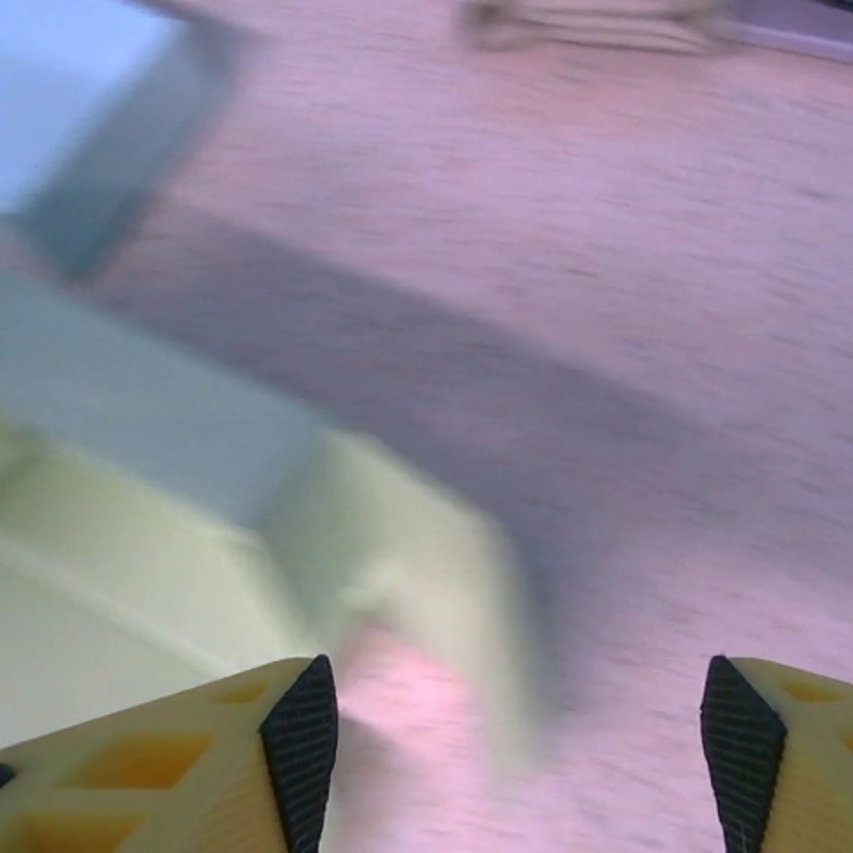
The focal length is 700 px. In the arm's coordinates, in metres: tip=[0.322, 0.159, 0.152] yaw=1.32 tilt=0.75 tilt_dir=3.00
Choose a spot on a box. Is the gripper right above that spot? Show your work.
Box: pixel (151, 462)
Going straight down, the gripper lands at: (560, 659)
Error right in the picture: about -0.080 m
Error up in the picture: about 0.043 m
Picture right, in the arm's axes = (cos(yaw), sin(yaw)) = (cos(1.32), sin(1.32)) = (0.248, 0.969)
Picture up, in the arm's axes = (-sin(yaw), cos(yaw)) = (-0.969, 0.248)
Move = error right * picture right + error up * picture up = -0.080 * (0.248, 0.969) + 0.043 * (-0.969, 0.248) = (-0.062, -0.067) m
Goal = tip + move = (0.322, 0.159) + (-0.062, -0.067) = (0.260, 0.092) m
Length of the move = sqrt((-0.062)^2 + (-0.067)^2) = 0.091 m
Lined up (within 0.02 m)? 0.091 >= 0.02, so no
